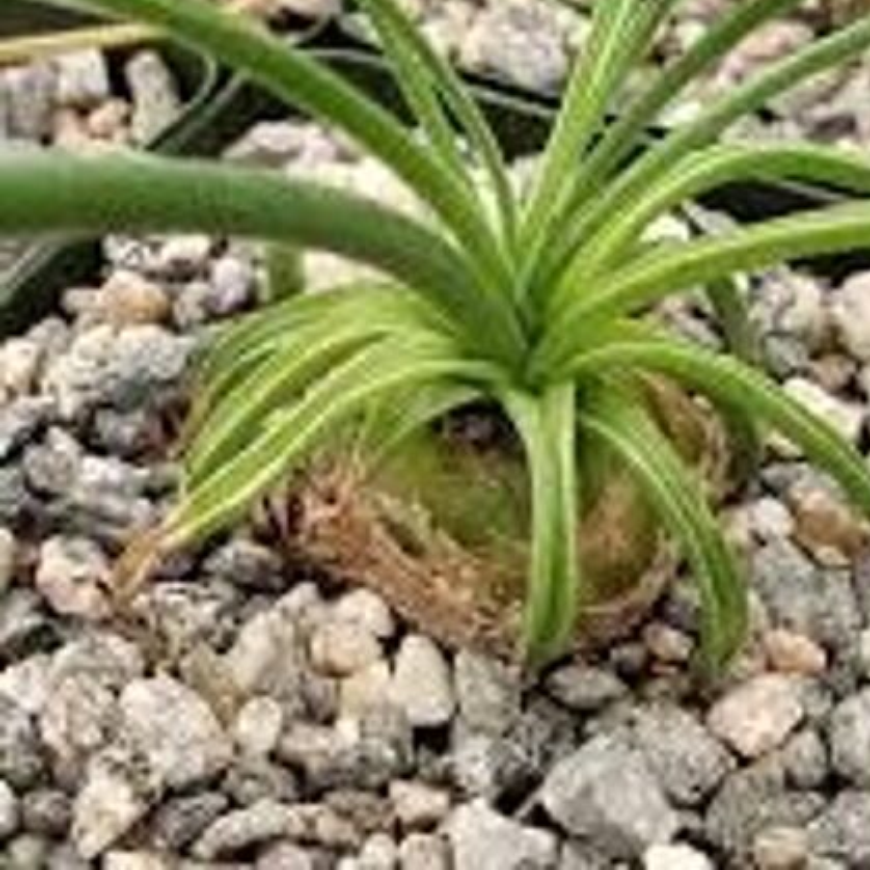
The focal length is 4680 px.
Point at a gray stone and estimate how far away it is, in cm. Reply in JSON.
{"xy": [609, 798], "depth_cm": 35.9}
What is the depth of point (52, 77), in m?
0.447
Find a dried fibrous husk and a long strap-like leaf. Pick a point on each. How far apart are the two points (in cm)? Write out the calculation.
Dried fibrous husk: pixel (482, 534), depth ~ 37.3 cm
Long strap-like leaf: pixel (750, 401), depth ~ 36.5 cm
Difference in the image plane ~ 2.4 cm
Depth difference = 37.3 - 36.5 = 0.8 cm
Total distance = sqrt(difference in the image plane**2 + depth difference**2) = sqrt(2.4**2 + 0.8**2) = 2.5 cm
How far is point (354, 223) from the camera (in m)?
0.338
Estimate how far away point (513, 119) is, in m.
0.434
